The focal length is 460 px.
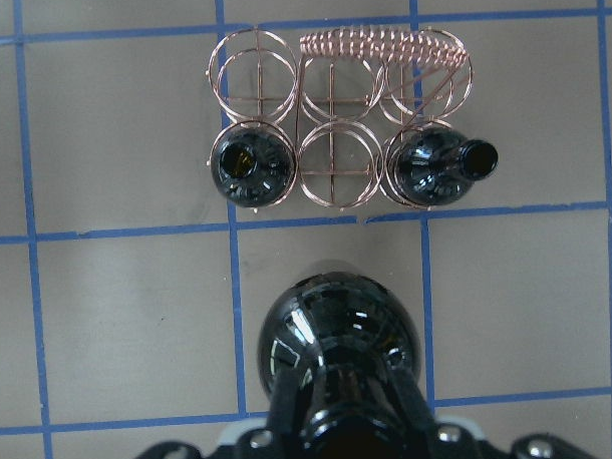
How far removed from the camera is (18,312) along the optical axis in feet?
1.893

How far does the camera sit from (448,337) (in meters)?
0.587

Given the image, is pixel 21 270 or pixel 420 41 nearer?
pixel 420 41

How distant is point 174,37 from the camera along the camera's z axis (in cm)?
55.8

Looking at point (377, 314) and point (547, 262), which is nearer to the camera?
point (377, 314)

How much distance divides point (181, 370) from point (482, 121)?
0.487 meters

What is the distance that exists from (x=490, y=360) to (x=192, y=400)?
381mm

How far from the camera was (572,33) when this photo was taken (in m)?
0.565

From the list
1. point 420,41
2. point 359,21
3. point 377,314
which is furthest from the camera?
point 359,21

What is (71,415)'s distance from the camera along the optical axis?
58.7 cm

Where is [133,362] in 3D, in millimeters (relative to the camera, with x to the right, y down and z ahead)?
(-215, 166, 583)

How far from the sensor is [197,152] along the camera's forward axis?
0.568m

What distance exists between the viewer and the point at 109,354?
582 millimetres

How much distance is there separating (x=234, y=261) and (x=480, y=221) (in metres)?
0.311

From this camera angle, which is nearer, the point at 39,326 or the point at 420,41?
the point at 420,41

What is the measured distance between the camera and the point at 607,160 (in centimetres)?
57.6

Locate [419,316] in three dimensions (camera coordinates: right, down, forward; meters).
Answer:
(0.144, 0.110, 0.585)

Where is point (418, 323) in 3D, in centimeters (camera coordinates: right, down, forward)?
(14.3, 11.9, 58.6)

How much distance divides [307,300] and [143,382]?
0.444 metres

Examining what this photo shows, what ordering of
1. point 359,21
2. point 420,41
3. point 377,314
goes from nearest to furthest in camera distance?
1. point 377,314
2. point 420,41
3. point 359,21

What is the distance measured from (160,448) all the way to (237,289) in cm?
47.7

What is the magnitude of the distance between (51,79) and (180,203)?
214 millimetres

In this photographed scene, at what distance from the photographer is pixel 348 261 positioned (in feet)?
1.900
